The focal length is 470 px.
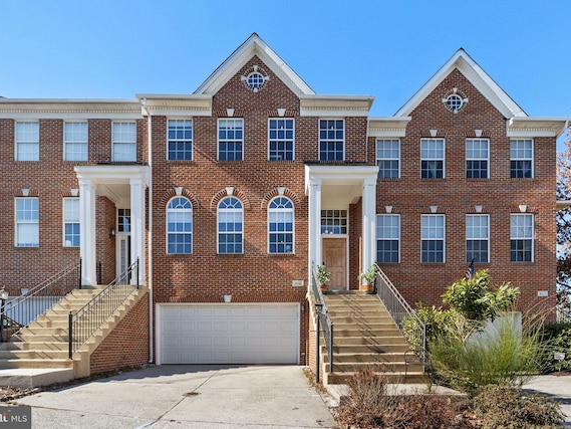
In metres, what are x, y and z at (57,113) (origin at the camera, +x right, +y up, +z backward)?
(-8.04, 3.58, -16.54)

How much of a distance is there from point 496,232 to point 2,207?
1756 cm

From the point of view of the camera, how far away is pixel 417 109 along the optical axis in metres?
17.3

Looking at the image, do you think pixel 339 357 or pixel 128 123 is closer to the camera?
pixel 339 357

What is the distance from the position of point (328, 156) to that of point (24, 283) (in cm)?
1142

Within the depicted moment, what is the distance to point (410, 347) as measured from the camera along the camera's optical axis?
11368mm

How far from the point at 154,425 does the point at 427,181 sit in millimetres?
12908

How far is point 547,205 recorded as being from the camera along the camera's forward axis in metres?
17.1

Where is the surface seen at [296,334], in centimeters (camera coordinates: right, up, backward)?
(37, -401, -1579)

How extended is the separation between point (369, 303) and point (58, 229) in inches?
431

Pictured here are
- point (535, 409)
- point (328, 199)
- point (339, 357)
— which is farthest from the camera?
point (328, 199)

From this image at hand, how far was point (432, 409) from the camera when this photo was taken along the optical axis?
753 centimetres

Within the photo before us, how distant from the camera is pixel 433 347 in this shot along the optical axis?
9.10 meters

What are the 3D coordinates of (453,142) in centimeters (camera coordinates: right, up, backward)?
(612, 264, -1719)

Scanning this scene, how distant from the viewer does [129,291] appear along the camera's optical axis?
48.2 feet

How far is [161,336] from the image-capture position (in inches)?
619

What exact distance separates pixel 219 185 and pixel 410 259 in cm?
732

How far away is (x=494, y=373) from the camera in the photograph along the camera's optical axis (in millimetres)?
8395

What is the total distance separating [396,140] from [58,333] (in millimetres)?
12672

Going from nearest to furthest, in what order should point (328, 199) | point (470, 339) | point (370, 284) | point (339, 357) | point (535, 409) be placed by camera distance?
point (535, 409), point (470, 339), point (339, 357), point (370, 284), point (328, 199)

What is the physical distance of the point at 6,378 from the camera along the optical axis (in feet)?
31.9

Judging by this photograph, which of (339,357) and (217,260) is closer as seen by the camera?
(339,357)

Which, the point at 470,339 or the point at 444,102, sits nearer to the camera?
the point at 470,339
